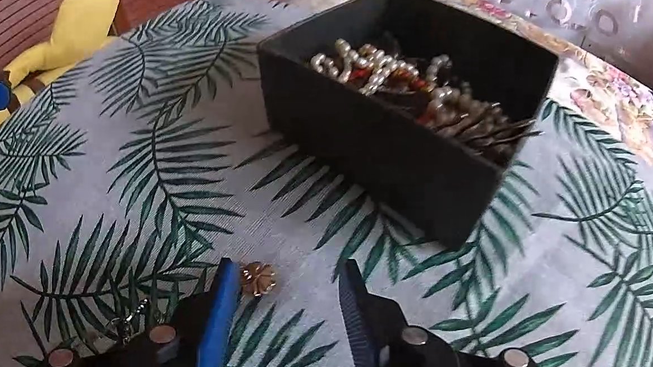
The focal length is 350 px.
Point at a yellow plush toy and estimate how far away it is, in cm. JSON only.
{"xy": [86, 17], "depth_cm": 46.9}
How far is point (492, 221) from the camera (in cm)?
15.2
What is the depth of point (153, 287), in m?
0.147
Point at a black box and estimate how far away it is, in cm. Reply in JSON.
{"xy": [413, 169], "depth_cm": 13.3}
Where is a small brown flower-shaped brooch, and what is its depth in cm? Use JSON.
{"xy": [257, 278], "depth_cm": 14.4}
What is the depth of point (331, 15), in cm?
18.6
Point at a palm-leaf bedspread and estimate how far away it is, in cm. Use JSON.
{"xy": [145, 167], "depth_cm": 19.6}
